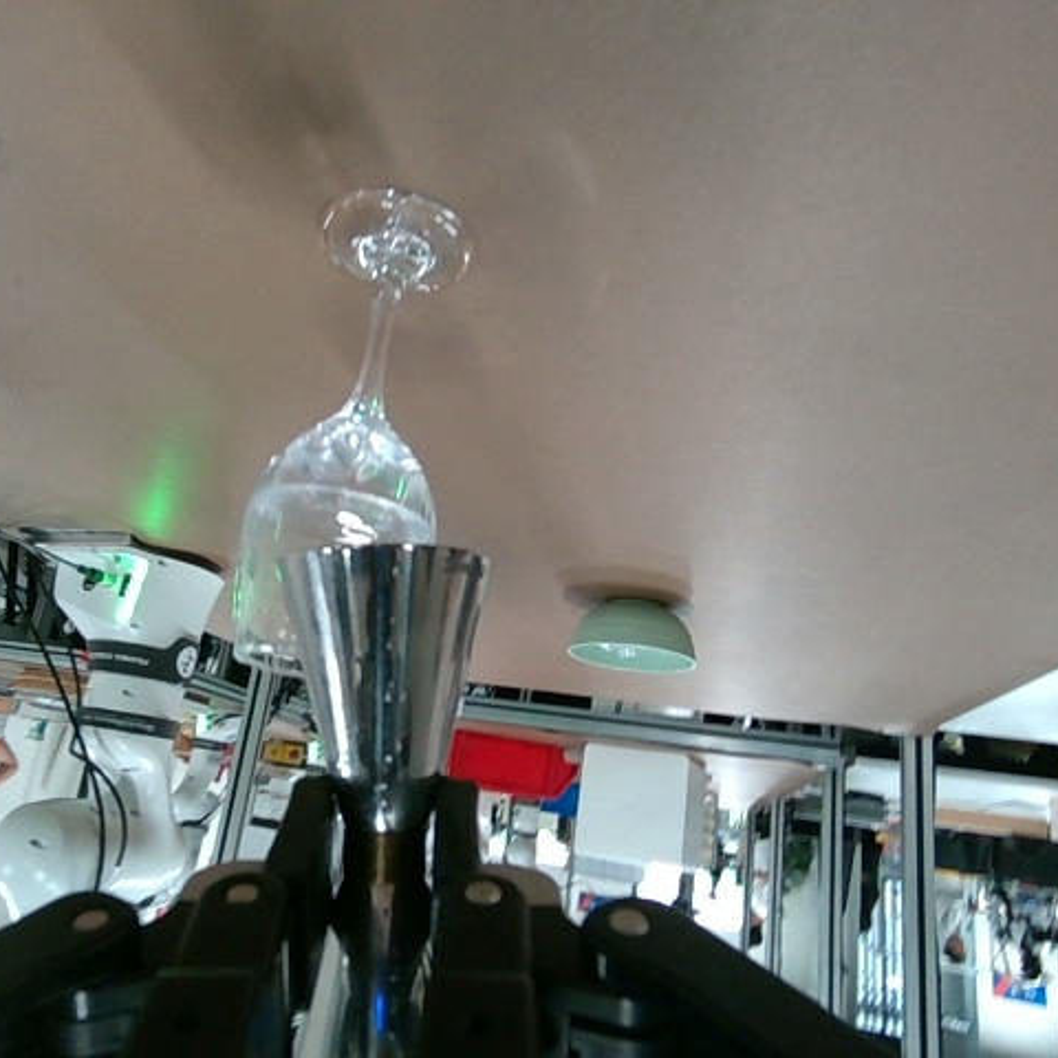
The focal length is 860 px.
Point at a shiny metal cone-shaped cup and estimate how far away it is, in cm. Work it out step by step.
Pixel: (382, 616)
Edges: (383, 545), (383, 832)
Span in the image = 832 - 545 = 287 px
Physical span: about 5.0 cm
Depth = focal length * physical span / span in the image = 860 * 5.0 / 287 = 15.0 cm
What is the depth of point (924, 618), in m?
0.81
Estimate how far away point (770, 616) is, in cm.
88.7
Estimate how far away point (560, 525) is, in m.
0.72
